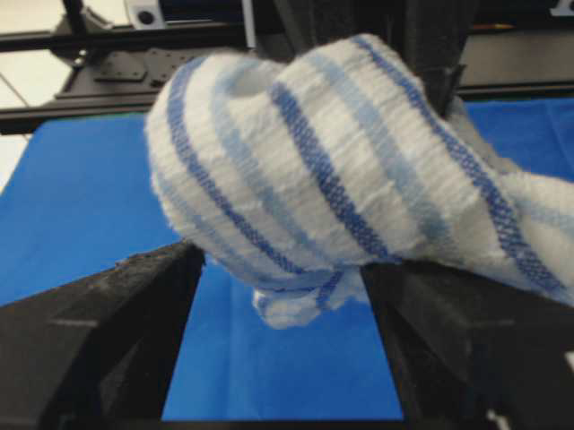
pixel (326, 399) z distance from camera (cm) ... 36.3
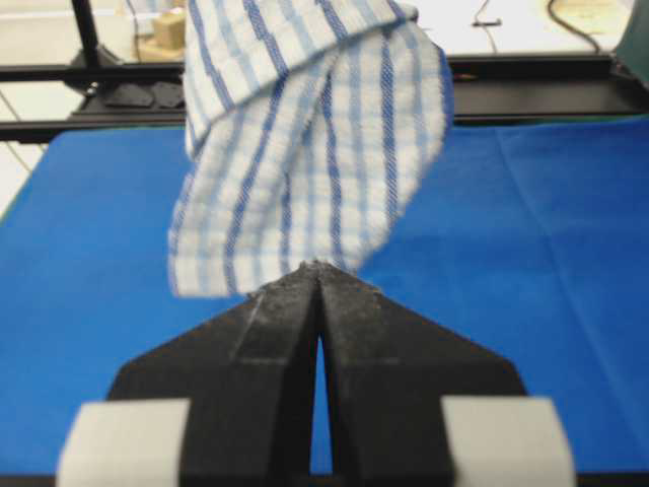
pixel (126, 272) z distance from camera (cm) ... 56.3
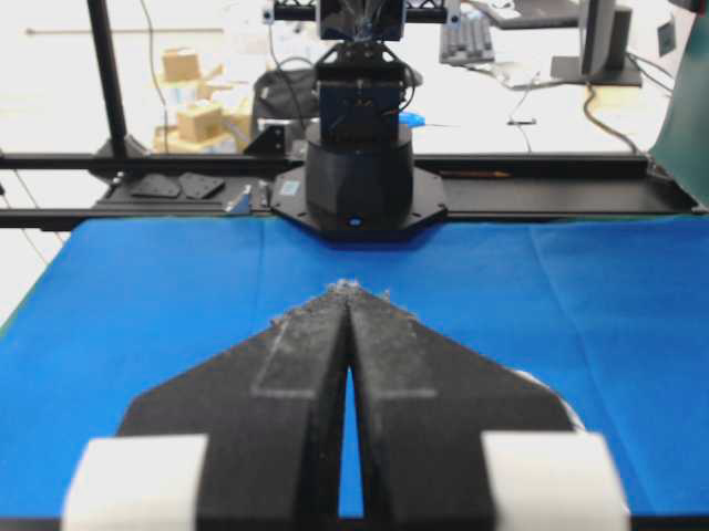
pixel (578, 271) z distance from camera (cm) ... 71.0
